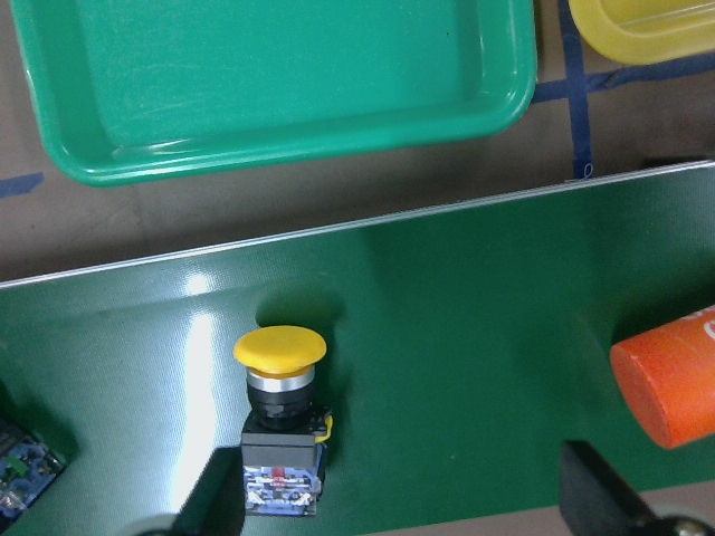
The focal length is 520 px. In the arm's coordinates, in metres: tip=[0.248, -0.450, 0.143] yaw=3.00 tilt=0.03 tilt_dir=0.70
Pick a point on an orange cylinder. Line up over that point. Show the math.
Orange cylinder: at (664, 367)
Where the gripper would land: (388, 369)
Offset right in the picture ≈ 0.105 m
Offset up in the picture ≈ 0.012 m
Picture right, in the arm's axes = (cos(yaw), sin(yaw)) = (cos(3.00), sin(3.00)) = (-0.990, 0.141)
Picture up, in the arm's axes = (-sin(yaw), cos(yaw)) = (-0.141, -0.990)
Move = offset right * picture right + offset up * picture up = 0.105 * (-0.990, 0.141) + 0.012 * (-0.141, -0.990) = (-0.106, 0.003) m
Goal = tip + move = (0.248, -0.450) + (-0.106, 0.003) = (0.142, -0.447) m
Length of the move = sqrt((-0.106)^2 + 0.003^2) = 0.106 m
Lined up already (within 0.02 m)? 0.106 >= 0.02, so no
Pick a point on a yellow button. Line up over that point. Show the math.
Yellow button: at (276, 348)
Where the gripper would land: (388, 369)
Offset right in the picture ≈ -0.048 m
Offset up in the picture ≈ 0.016 m
Picture right, in the arm's axes = (cos(yaw), sin(yaw)) = (cos(3.00), sin(3.00)) = (-0.990, 0.141)
Picture up, in the arm's axes = (-sin(yaw), cos(yaw)) = (-0.141, -0.990)
Move = offset right * picture right + offset up * picture up = -0.048 * (-0.990, 0.141) + 0.016 * (-0.141, -0.990) = (0.045, -0.023) m
Goal = tip + move = (0.248, -0.450) + (0.045, -0.023) = (0.293, -0.473) m
Length of the move = sqrt(0.045^2 + (-0.023)^2) = 0.051 m
Lined up already (within 0.02 m)? 0.051 >= 0.02, so no
